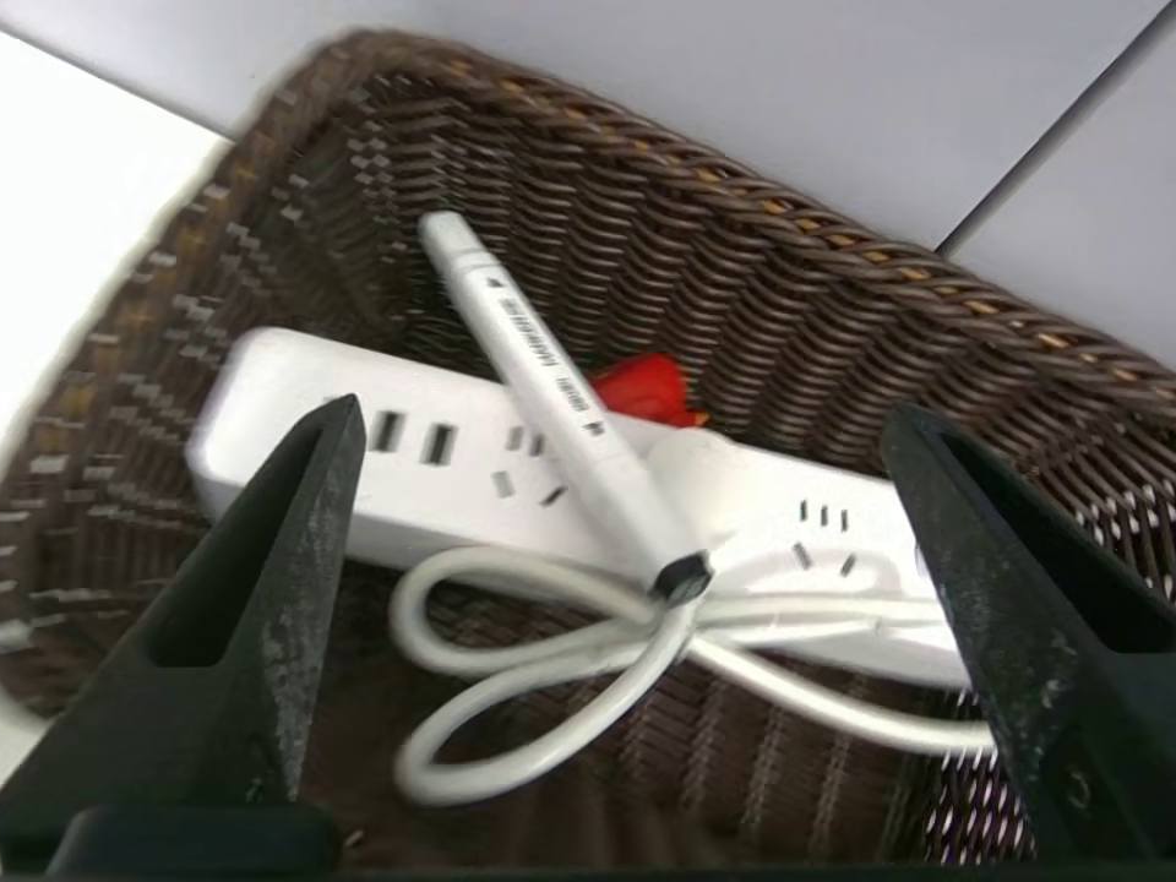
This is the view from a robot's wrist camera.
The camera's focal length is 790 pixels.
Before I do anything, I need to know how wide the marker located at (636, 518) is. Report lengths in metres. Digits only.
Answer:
0.018
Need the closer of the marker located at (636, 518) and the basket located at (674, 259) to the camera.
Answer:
marker
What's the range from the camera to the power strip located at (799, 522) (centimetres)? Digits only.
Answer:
22.2
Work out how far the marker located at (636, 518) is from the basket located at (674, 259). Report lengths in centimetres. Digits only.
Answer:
9.0
